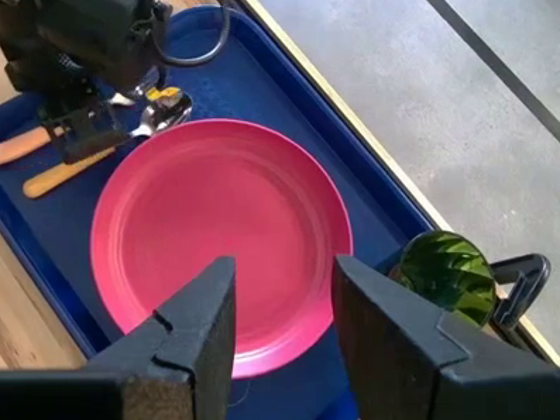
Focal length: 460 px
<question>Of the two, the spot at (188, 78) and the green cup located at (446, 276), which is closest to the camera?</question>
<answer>The green cup located at (446, 276).</answer>
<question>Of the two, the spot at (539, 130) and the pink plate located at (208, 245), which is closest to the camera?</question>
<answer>The pink plate located at (208, 245).</answer>
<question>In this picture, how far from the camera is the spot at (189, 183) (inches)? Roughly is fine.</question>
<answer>18 in.</answer>
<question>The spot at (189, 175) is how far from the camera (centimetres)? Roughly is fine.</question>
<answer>47 cm.</answer>
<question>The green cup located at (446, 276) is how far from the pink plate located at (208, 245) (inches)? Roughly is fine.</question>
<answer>9 in.</answer>
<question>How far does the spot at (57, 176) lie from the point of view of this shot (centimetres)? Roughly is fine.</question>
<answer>44 cm.</answer>
